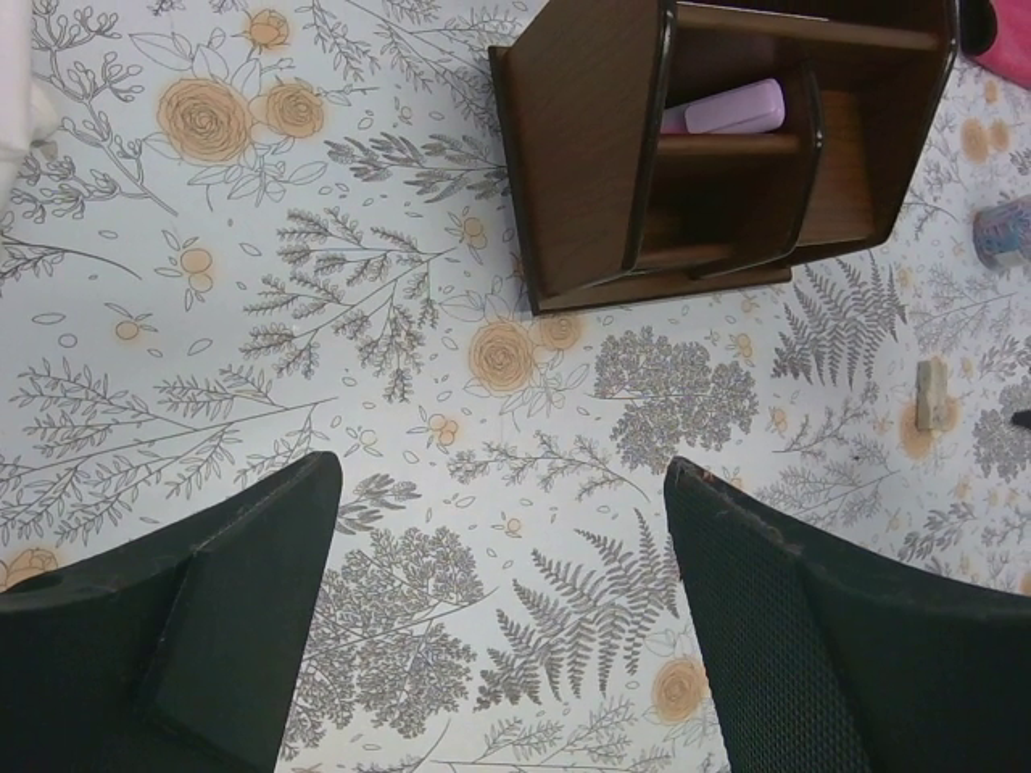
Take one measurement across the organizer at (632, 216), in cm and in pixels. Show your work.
Actual size ≈ 21.8 cm
Edge pixels: (508, 161), (934, 111)
Size in the image = √((934 − 508)² + (161 − 111)²) = 429 px
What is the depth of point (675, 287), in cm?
37.8
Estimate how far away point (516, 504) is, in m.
0.349
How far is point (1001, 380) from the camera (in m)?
0.552
